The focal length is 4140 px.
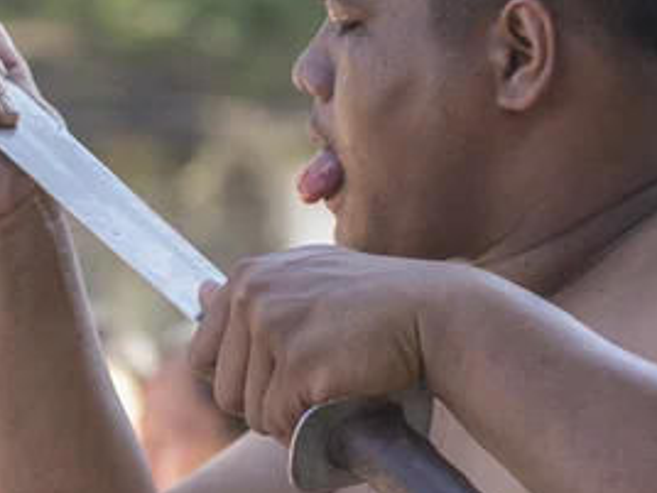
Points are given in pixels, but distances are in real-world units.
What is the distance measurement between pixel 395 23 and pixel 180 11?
38823 mm

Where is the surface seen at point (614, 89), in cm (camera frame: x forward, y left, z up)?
(424, -29, 16)

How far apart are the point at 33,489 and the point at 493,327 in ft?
4.56

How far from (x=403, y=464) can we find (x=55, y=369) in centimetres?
143

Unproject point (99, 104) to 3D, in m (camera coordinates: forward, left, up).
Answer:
(49.21, 2.72, 1.69)

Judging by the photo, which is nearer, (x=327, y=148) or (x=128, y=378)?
(x=327, y=148)

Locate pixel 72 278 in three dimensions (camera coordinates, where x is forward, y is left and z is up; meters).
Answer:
(4.76, 0.29, -0.04)

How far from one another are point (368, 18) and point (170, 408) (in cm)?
720

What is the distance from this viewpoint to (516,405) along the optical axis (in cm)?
327

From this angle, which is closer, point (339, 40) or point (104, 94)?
point (339, 40)

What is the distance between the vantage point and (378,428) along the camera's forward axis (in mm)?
3368

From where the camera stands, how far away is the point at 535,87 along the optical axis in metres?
4.16

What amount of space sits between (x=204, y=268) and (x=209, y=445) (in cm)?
715

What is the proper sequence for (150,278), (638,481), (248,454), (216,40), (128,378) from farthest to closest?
(216,40), (128,378), (248,454), (150,278), (638,481)

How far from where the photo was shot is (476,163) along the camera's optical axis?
4.22 meters

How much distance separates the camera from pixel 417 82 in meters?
4.19

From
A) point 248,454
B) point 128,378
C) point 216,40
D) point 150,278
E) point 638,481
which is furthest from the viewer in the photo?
point 216,40

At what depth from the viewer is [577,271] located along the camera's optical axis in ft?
14.2

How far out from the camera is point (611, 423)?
10.5 ft

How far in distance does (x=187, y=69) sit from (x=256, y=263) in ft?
140

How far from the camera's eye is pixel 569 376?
128 inches

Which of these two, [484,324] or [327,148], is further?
[327,148]

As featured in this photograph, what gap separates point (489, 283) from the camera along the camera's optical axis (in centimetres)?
340
